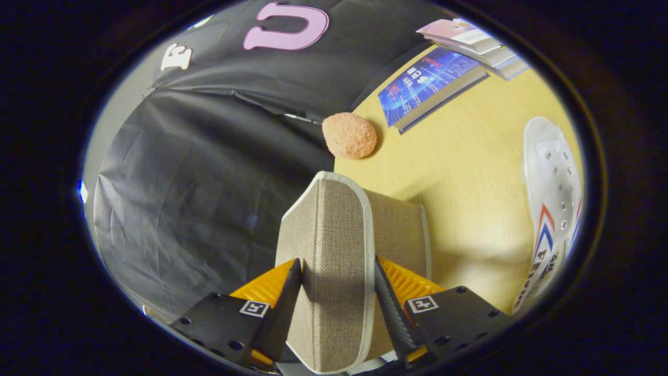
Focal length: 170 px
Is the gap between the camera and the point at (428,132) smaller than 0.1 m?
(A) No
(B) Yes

A

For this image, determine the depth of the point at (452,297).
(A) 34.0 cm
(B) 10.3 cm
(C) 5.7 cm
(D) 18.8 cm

C

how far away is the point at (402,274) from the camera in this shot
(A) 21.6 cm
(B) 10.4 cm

B

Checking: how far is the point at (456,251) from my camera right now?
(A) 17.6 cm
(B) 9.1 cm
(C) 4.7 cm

A

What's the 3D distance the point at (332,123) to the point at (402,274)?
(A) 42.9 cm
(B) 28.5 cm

A

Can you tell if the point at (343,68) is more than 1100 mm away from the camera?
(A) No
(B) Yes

A

